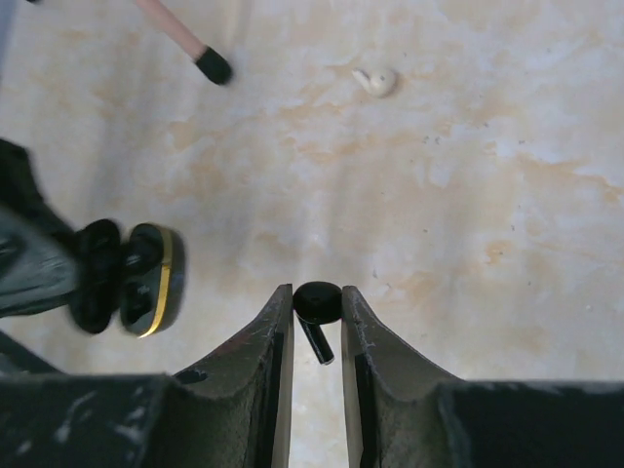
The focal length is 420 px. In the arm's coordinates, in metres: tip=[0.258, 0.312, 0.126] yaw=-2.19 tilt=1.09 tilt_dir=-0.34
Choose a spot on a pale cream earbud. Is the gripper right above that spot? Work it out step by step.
Pale cream earbud: at (378, 80)
Spot straight below the gripper: (320, 294)
Error right in the picture: about -0.014 m, ignoring height (the point only appears right of the landing spot because of the viewpoint)
Error up in the picture: about 0.134 m
Picture right, in the arm's axes = (cos(yaw), sin(yaw)) = (cos(-2.19), sin(-2.19)) = (-0.580, -0.814)
Picture up, in the arm's axes = (-sin(yaw), cos(yaw)) = (0.814, -0.580)
Move = error right * picture right + error up * picture up = -0.014 * (-0.580, -0.814) + 0.134 * (0.814, -0.580) = (0.117, -0.066) m
New position = tip + move = (0.258, 0.312) + (0.117, -0.066) = (0.375, 0.246) m
Distance to move = sqrt(0.117^2 + (-0.066)^2) = 0.134 m
Lined up (within 0.02 m)? 0.134 >= 0.02, so no
